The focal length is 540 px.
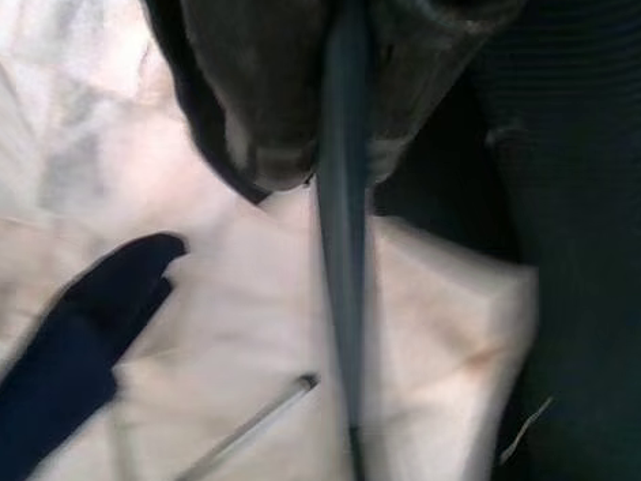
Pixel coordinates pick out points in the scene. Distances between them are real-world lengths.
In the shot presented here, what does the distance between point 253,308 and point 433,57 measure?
0.946 m

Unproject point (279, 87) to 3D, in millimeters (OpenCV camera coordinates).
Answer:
(-5, -17, 62)

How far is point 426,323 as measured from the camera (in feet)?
3.080

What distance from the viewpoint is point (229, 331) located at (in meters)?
1.017

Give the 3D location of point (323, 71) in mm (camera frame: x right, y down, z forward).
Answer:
(0, -19, 61)

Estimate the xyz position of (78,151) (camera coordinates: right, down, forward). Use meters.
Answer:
(-0.422, -0.154, 0.921)

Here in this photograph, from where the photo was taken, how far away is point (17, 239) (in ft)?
3.343

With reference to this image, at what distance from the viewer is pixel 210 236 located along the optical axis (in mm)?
941

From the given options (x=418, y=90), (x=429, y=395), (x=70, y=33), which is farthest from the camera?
(x=429, y=395)

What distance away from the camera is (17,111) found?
0.909 meters

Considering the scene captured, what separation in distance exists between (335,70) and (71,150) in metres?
0.975

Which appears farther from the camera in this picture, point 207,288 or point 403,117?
point 207,288

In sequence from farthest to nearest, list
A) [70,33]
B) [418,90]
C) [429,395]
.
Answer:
[429,395], [70,33], [418,90]

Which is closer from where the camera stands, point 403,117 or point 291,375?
point 403,117

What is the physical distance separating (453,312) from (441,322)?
1.07 inches

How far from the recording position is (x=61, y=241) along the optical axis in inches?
39.46

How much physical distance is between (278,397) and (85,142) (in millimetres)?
559

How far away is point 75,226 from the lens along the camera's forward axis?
984 mm

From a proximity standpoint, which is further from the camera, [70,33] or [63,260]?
[63,260]

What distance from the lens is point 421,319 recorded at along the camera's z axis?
938 millimetres

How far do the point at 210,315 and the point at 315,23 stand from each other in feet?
3.240

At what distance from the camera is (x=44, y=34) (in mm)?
849

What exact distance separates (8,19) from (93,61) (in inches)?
6.32
